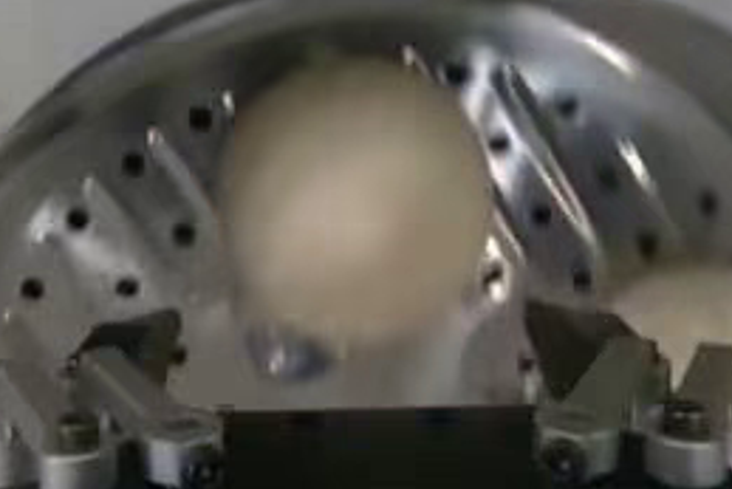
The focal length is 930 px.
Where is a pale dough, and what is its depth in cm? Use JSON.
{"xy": [354, 187], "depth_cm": 21.9}
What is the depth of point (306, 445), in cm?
15.2
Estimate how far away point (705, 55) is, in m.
0.207
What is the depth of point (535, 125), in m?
0.273
